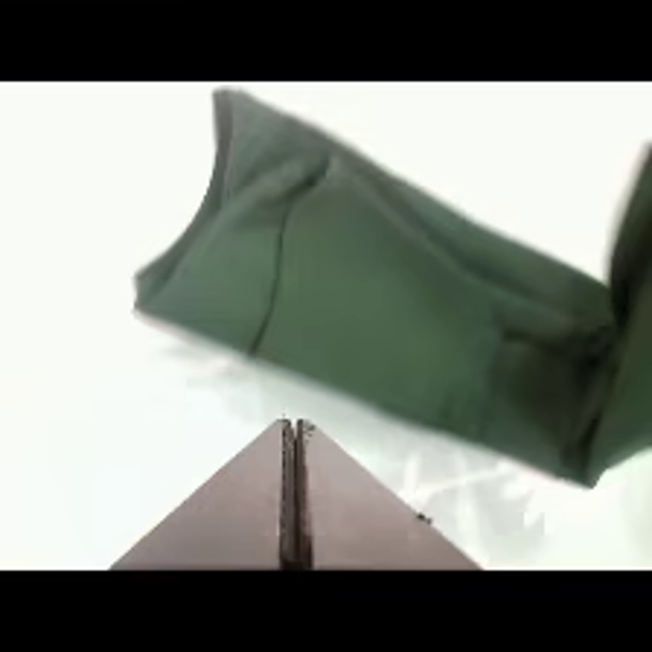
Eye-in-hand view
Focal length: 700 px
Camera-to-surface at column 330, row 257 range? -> 18.5 in
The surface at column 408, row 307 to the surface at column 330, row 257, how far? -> 2.6 in
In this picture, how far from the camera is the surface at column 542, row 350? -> 20.4 in
